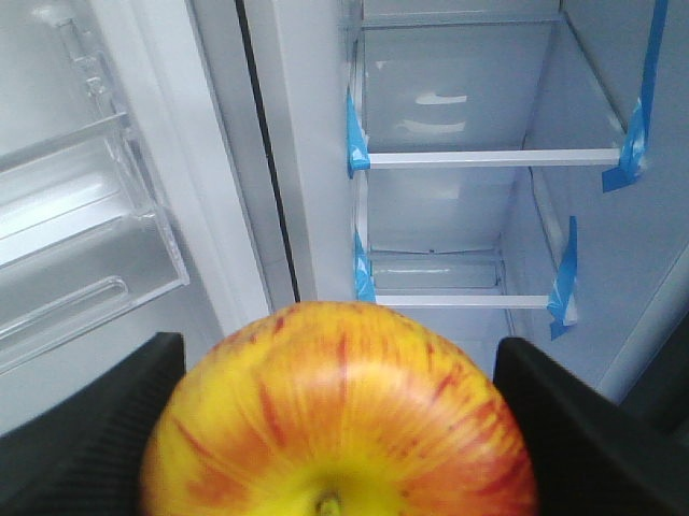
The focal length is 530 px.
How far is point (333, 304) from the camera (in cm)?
10.5
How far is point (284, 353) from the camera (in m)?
0.09
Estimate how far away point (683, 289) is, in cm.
49.3
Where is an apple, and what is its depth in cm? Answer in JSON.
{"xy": [334, 409], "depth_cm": 8.3}
